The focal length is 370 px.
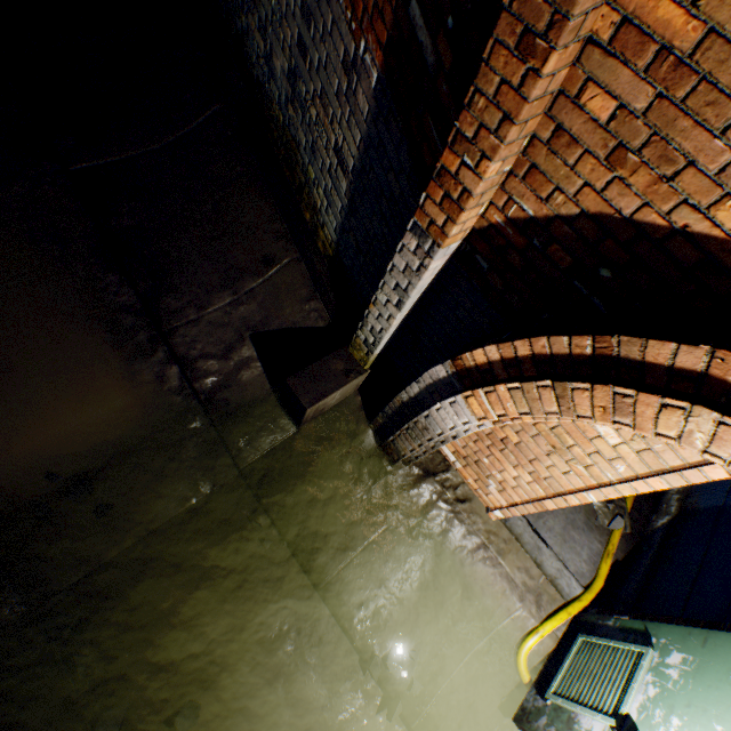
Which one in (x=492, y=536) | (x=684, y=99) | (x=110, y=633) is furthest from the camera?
(x=492, y=536)

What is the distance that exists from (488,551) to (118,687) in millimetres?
3060

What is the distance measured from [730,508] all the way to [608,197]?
13.1 feet

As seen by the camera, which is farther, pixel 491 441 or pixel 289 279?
pixel 289 279

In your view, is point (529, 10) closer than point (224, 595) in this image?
Yes

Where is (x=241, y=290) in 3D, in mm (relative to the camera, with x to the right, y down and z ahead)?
(-1163, -702, 3430)

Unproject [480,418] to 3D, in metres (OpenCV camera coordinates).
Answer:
(0.73, 0.34, 2.31)

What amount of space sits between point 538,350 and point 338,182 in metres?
1.96

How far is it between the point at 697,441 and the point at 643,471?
2.97 ft

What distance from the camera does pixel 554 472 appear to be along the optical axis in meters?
2.72

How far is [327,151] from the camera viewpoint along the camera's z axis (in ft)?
9.00

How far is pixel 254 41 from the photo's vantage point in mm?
2791

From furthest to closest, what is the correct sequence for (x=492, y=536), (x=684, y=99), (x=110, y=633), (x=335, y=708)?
(x=492, y=536) > (x=335, y=708) > (x=110, y=633) > (x=684, y=99)

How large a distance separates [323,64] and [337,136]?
41 cm

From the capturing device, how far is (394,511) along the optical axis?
3494 millimetres

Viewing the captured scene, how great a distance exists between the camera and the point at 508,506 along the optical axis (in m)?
3.29

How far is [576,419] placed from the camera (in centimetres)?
180

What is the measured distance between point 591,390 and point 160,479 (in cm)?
328

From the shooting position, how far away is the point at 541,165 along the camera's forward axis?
5.40ft

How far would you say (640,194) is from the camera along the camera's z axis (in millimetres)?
1409

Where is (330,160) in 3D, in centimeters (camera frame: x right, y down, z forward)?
(-26, -155, 276)

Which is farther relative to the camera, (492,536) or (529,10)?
(492,536)

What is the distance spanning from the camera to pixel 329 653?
10.1 feet
